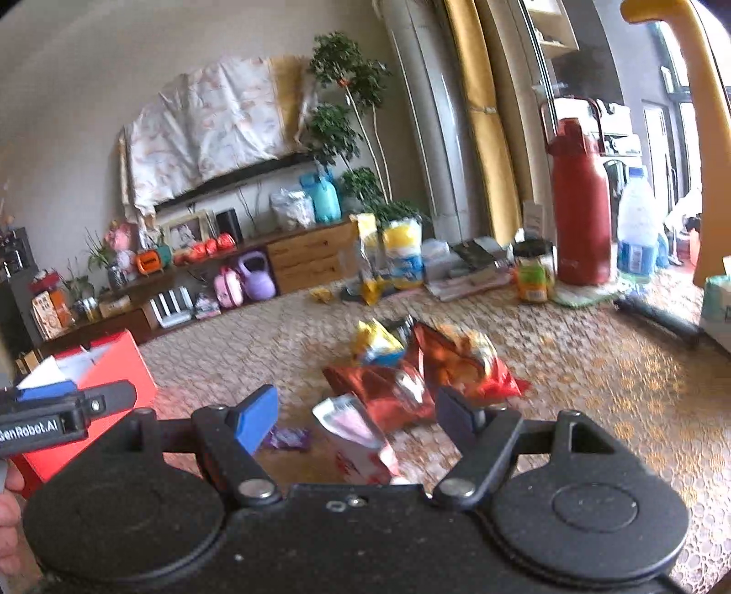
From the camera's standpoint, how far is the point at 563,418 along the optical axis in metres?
0.078

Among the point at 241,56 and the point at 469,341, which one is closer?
the point at 469,341

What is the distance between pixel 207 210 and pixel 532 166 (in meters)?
1.762

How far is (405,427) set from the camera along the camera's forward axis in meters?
0.292

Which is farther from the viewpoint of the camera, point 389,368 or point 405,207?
point 405,207

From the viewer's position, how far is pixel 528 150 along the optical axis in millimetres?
1275

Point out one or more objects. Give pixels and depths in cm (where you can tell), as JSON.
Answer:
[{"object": "red thermos", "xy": [580, 201], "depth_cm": 40.1}, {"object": "small purple packet", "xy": [288, 437], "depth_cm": 29.7}, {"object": "water bottle", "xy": [638, 224]}]

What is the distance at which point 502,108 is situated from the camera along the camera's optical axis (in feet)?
4.241

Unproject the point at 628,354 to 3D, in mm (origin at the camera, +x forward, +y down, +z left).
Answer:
(284, 46, -292)

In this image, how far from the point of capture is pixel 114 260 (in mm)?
1729

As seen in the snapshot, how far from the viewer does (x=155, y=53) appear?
4.401ft

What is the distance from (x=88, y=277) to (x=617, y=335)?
2.683 metres

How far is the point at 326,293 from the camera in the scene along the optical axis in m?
0.657

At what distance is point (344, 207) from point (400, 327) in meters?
1.486

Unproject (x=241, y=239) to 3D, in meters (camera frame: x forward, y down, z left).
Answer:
(1.852, -0.414, 0.684)

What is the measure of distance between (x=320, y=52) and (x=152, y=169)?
114.8 centimetres

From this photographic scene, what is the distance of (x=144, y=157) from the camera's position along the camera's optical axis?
5.111 ft

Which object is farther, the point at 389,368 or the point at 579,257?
the point at 579,257
